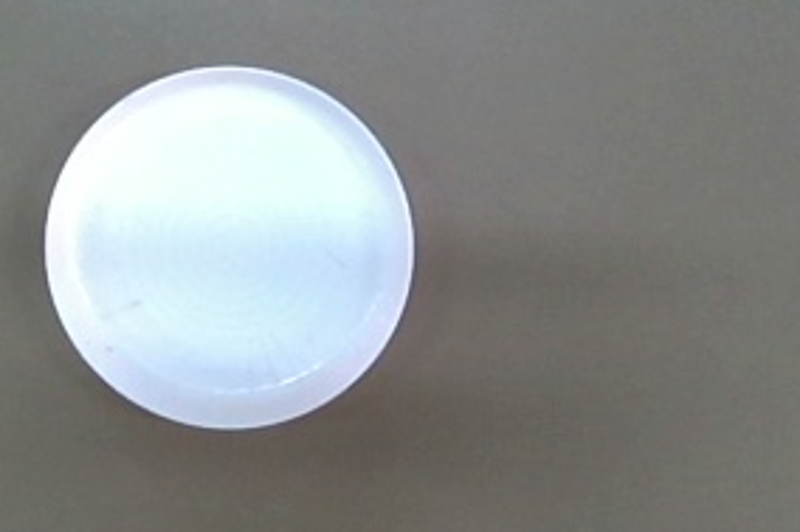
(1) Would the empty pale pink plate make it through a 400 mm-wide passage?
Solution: Yes
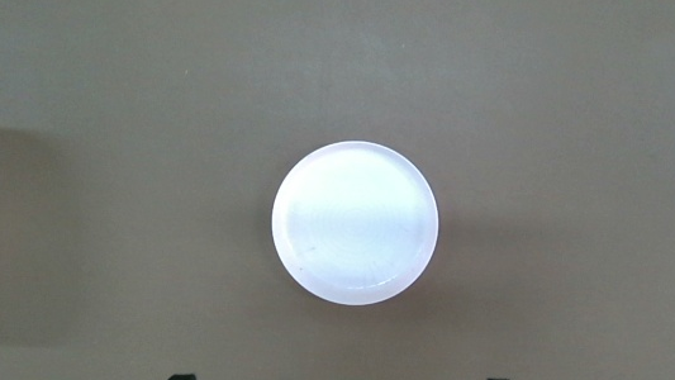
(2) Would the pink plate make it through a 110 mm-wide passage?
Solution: No
